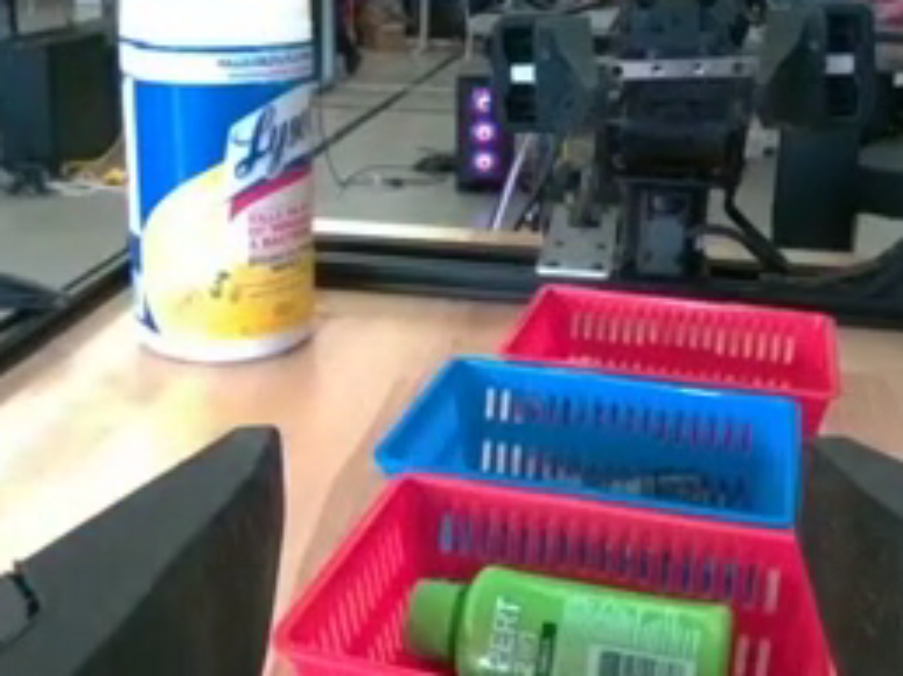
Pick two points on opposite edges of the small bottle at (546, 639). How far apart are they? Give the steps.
Actual size ≈ 9.9 cm
Edge pixels: (406, 616), (727, 669)
Size in the image = √((727 - 406)² + (669 - 616)²) = 325 px
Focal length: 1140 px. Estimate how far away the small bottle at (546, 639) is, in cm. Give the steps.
Distance from the camera = focal length × actual size / size in the image = 1140 × 9.9 / 325 = 34.7 cm
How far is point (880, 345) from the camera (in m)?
0.681
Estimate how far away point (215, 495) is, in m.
0.089
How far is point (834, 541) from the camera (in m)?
0.099
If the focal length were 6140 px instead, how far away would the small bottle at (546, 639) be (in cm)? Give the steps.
Distance from the camera = focal length × actual size / size in the image = 6140 × 9.9 / 325 = 187.0 cm
